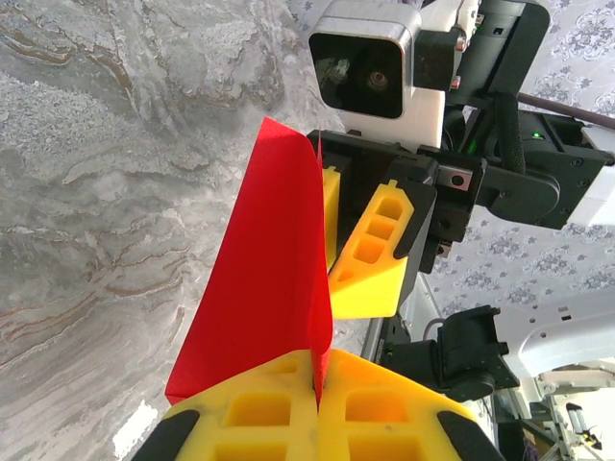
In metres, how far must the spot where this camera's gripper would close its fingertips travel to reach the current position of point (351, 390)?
0.025

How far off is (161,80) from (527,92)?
0.525 metres

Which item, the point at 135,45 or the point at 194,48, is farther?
the point at 194,48

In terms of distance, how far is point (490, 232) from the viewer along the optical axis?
687 mm

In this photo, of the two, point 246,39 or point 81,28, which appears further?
point 246,39

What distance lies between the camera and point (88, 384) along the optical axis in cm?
18.2

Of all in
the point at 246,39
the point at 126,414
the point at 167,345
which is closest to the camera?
the point at 126,414

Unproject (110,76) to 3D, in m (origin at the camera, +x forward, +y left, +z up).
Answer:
(0.245, 0.133, 0.102)

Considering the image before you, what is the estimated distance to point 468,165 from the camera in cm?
18.2

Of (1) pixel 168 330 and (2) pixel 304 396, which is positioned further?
(1) pixel 168 330

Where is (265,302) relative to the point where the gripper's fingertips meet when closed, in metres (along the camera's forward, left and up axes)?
(0.033, 0.017, 0.011)

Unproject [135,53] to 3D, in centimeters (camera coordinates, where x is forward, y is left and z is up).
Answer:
(27.2, 12.8, 13.0)

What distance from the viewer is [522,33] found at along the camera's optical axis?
207 mm

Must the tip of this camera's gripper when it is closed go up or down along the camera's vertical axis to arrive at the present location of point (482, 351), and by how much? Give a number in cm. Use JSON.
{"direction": "down", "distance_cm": 9.0}

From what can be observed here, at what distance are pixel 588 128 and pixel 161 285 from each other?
1.003 feet

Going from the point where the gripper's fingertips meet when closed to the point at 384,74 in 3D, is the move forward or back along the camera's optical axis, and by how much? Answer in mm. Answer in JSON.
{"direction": "forward", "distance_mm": 62}

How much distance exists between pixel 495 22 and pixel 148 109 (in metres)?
0.226

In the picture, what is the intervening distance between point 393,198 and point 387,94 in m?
0.045

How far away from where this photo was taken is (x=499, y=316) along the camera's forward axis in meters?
0.405

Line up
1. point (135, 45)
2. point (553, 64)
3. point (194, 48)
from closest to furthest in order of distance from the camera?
point (135, 45) < point (194, 48) < point (553, 64)

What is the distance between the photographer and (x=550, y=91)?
552 mm

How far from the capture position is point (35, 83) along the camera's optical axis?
202 mm

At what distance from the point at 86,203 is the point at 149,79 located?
11.8 centimetres

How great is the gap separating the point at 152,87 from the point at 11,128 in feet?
0.363

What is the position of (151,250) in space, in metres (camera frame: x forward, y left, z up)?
(0.235, 0.101, -0.012)

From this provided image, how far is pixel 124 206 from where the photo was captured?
0.228 m

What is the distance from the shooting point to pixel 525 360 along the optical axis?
37.2 cm
